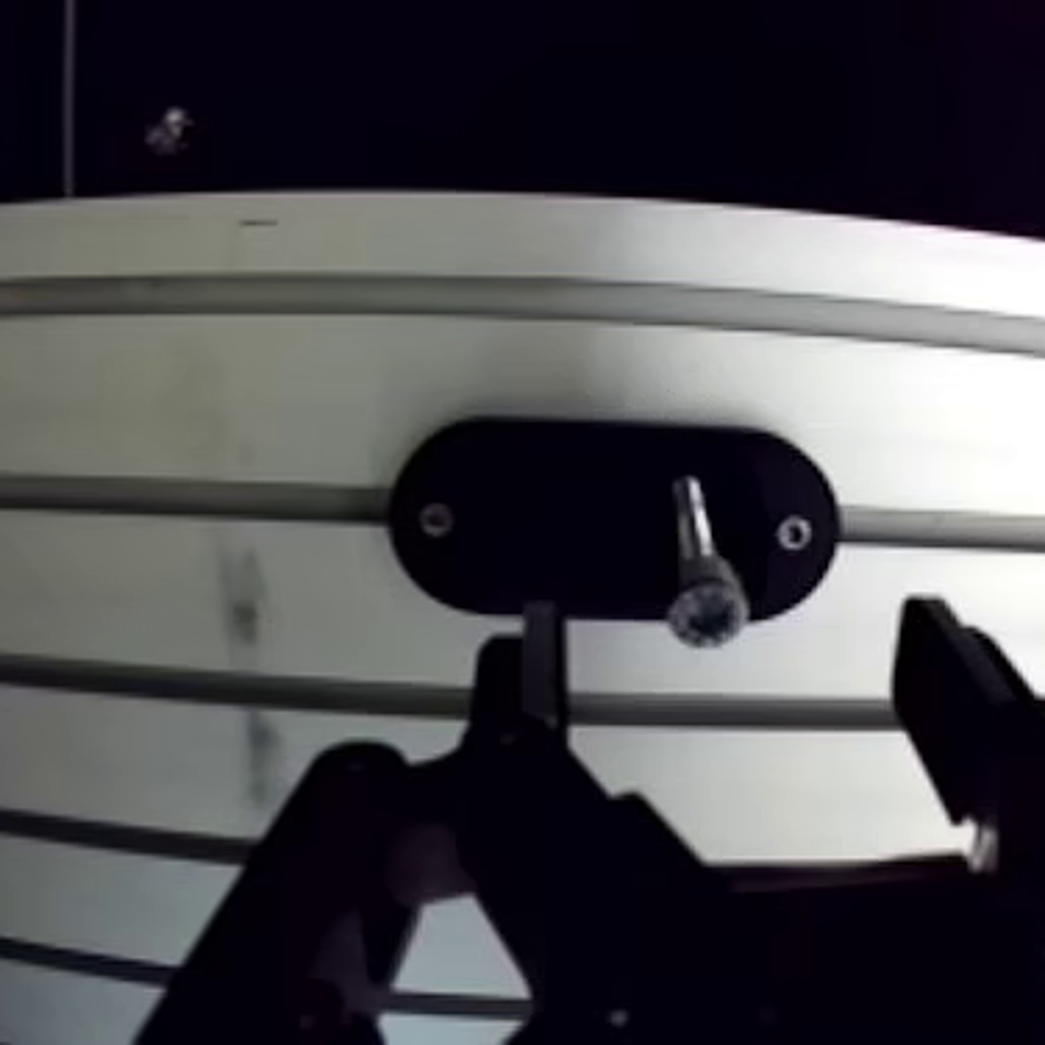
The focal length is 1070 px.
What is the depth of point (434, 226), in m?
0.236
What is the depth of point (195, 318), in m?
0.241
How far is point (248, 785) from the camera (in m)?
0.272
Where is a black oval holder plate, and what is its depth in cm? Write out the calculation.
Location: (546, 487)
Endpoints: (387, 513), (837, 529)
Span in pixels = √((837 - 387)² + (529 - 513)²) = 450 px
Real span ≈ 10.4 cm
Depth = focal length · real span / span in pixels = 1070 · 10.4 / 450 = 24.7 cm
